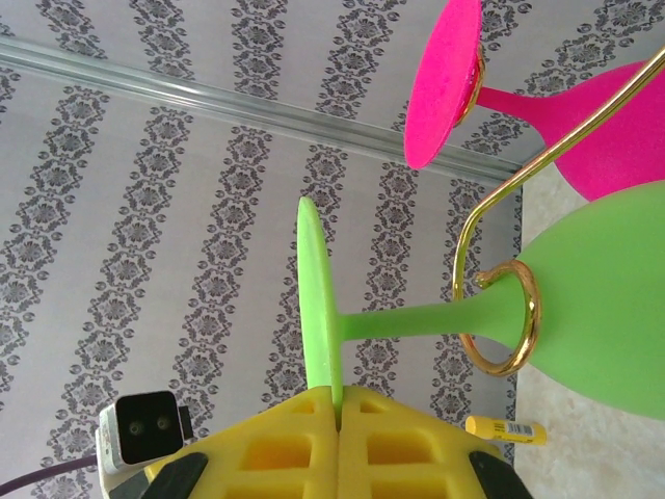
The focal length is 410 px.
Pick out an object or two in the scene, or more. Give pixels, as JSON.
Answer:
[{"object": "green wine glass", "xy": [592, 303]}]

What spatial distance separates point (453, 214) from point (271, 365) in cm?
41.3

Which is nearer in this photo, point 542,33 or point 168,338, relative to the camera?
point 542,33

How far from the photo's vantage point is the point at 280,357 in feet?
2.063

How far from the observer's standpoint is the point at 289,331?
640 millimetres

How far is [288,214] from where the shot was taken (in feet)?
2.239

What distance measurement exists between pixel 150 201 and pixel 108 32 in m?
0.246

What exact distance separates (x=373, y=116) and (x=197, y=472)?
686mm

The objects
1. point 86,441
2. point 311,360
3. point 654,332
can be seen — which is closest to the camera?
point 654,332

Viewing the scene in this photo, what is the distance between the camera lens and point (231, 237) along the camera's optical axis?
0.655 metres

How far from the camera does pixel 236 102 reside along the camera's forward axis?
68.3 cm

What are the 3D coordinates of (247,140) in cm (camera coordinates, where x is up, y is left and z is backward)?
(19.3, 14.5, -69.6)

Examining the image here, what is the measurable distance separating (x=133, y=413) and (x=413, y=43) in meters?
0.516

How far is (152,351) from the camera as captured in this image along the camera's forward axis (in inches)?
23.37

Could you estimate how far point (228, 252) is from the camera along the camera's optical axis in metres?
0.648

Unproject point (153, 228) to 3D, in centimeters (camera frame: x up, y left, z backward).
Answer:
(4.0, 27.9, -63.3)

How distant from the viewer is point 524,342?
0.115 meters

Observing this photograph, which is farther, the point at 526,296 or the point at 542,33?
the point at 542,33
